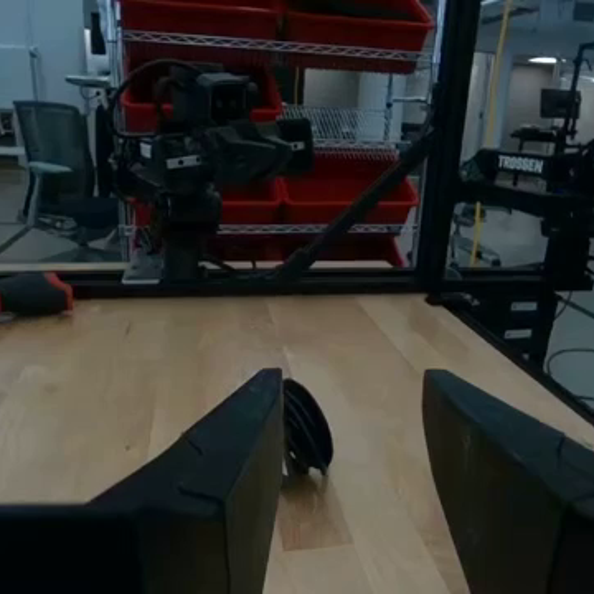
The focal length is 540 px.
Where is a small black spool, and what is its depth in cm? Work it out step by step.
Position in the image: (307, 431)
Endpoints: (306, 387), (310, 470)
Size in the image = √((310 - 306)² + (470 - 387)²) = 83 px
Actual size ≈ 5.7 cm
Depth = focal length · actual size / size in the image = 540 · 5.7 / 83 = 37.1 cm
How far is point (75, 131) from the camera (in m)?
3.051
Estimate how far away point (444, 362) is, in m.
0.575
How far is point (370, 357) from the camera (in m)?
0.576
